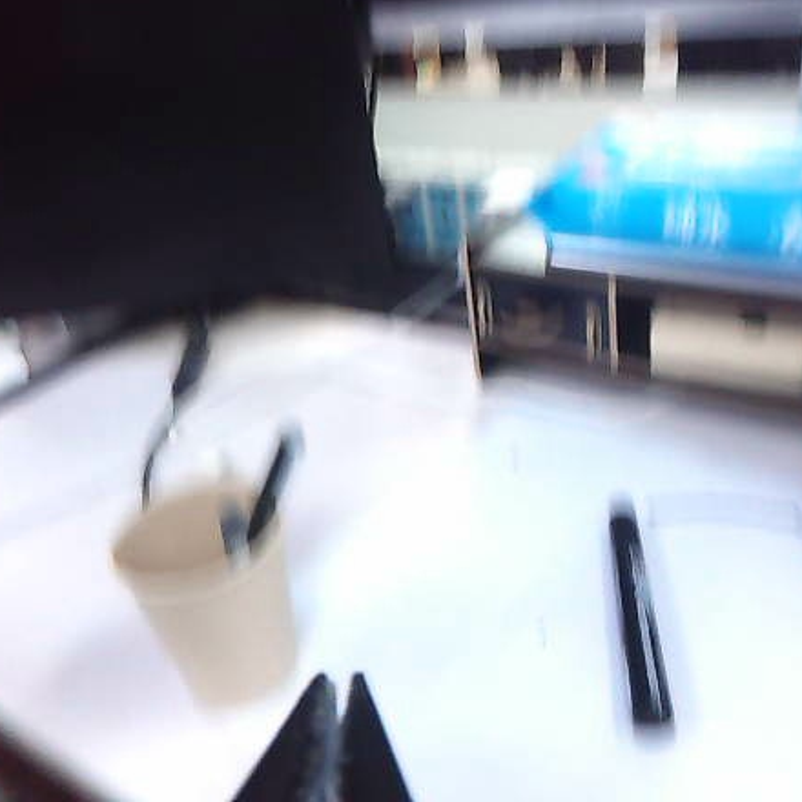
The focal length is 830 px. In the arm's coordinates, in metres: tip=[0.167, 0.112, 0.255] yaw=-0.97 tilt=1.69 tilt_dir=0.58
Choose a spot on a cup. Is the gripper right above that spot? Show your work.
Cup: pixel (208, 609)
Spot straight below the gripper: below the image
Gap right in the image ≈ -0.097 m
Gap up in the image ≈ 0.187 m
Image right, in the arm's axes = (cos(yaw), sin(yaw)) = (cos(-0.97), sin(-0.97)) = (0.565, -0.825)
Image up, in the arm's axes = (-sin(yaw), cos(yaw)) = (0.825, 0.565)
Move = gap right * image right + gap up * image up = -0.097 * (0.565, -0.825) + 0.187 * (0.825, 0.565) = (0.099, 0.186) m
Target = tip + move = (0.167, 0.112) + (0.099, 0.186) = (0.266, 0.298) m
Distance to move = sqrt(0.099^2 + 0.186^2) = 0.211 m
Lined up (within 0.02 m)? 0.211 >= 0.02, so no
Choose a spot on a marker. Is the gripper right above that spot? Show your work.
Marker: pixel (638, 616)
Spot straight below the gripper: below the image
Gap right in the image ≈ 0.082 m
Gap up in the image ≈ 0.229 m
Image right, in the arm's axes = (cos(yaw), sin(yaw)) = (cos(-0.97), sin(-0.97)) = (0.565, -0.825)
Image up, in the arm's axes = (-sin(yaw), cos(yaw)) = (0.825, 0.565)
Move = gap right * image right + gap up * image up = 0.082 * (0.565, -0.825) + 0.229 * (0.825, 0.565) = (0.235, 0.062) m
Target = tip + move = (0.167, 0.112) + (0.235, 0.062) = (0.402, 0.174) m
Distance to move = sqrt(0.235^2 + 0.062^2) = 0.243 m
Lined up (within 0.02 m)? 0.243 >= 0.02, so no
